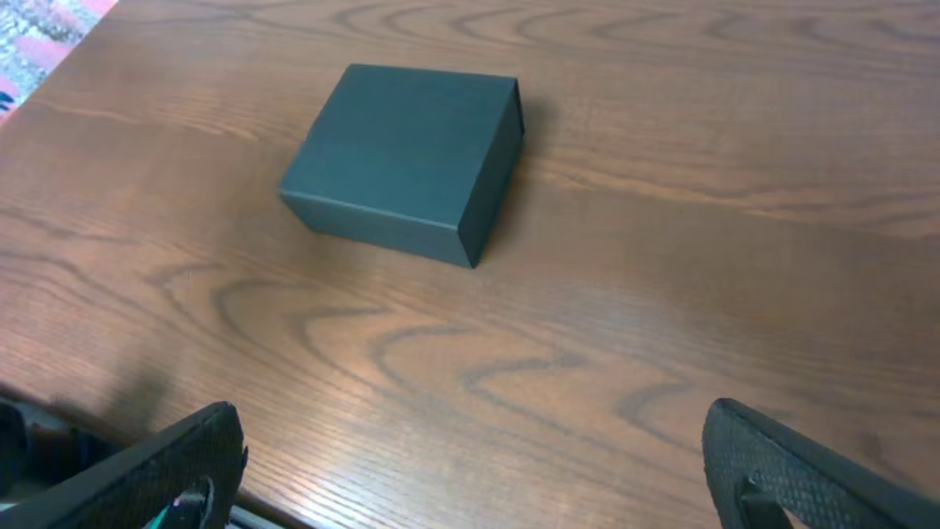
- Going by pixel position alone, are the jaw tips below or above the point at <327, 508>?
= above
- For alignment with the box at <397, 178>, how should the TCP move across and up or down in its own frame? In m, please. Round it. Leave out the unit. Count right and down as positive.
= -0.07, 0.04
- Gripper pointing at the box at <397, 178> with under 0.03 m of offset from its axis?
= no
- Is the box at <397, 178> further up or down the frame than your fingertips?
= up
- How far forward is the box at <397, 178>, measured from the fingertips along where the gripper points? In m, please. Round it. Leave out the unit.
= 0.37
